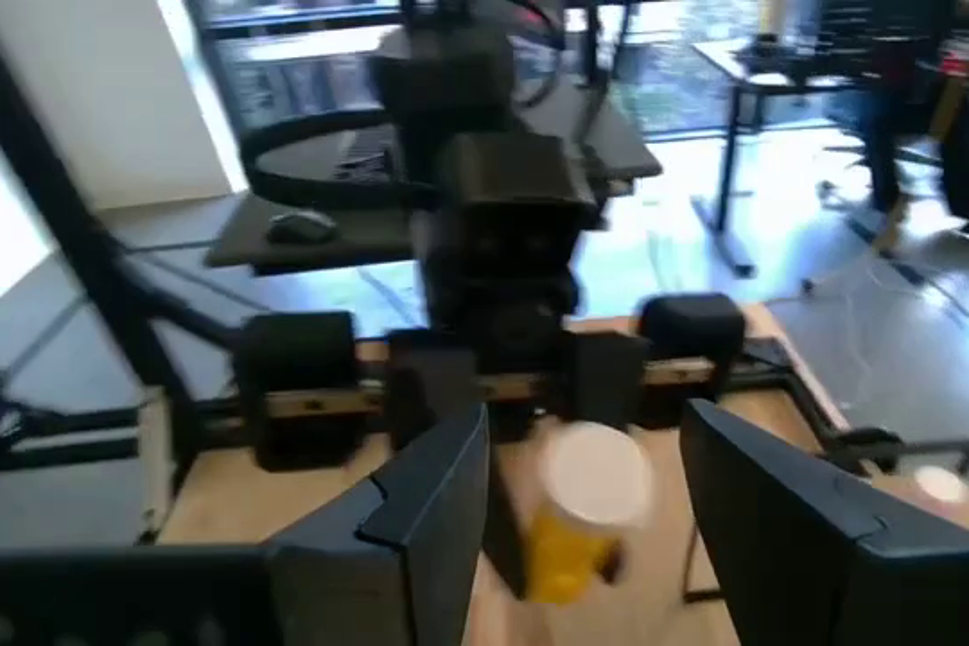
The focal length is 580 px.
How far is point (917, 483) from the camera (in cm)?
36.3
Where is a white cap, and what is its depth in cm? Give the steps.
Location: (596, 478)
Edges: (596, 424), (596, 530)
Apparent size = 530 - 424 = 106 px
Actual size ≈ 2.6 cm
Distance from the camera = focal length × actual size / apparent size = 580 × 2.6 / 106 = 14.2 cm
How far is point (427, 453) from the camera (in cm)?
8.2
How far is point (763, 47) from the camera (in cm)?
231.5
